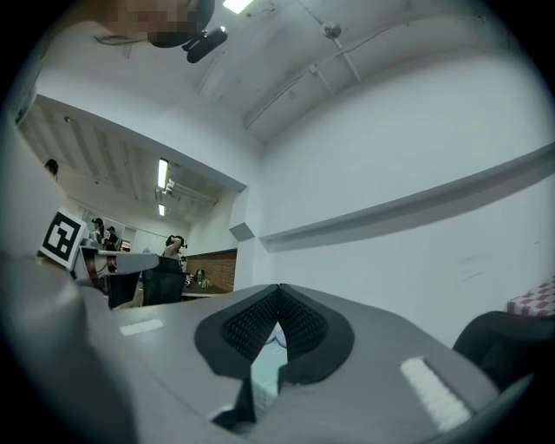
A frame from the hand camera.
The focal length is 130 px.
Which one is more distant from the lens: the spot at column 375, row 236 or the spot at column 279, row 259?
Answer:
The spot at column 279, row 259
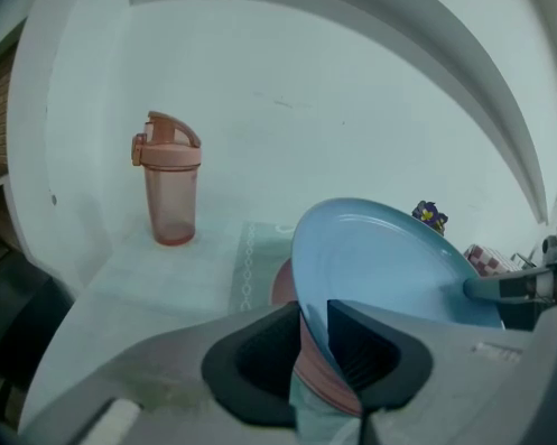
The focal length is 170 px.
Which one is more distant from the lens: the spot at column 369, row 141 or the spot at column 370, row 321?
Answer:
The spot at column 369, row 141
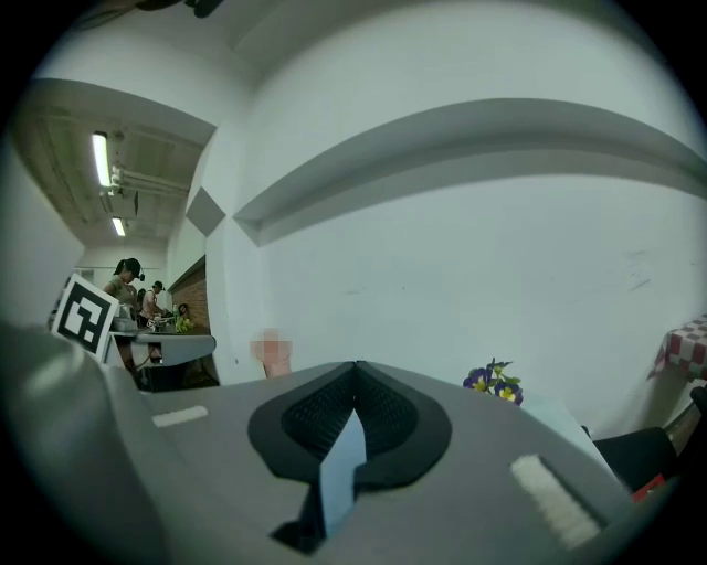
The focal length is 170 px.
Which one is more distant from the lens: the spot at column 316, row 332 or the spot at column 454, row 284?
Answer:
The spot at column 316, row 332
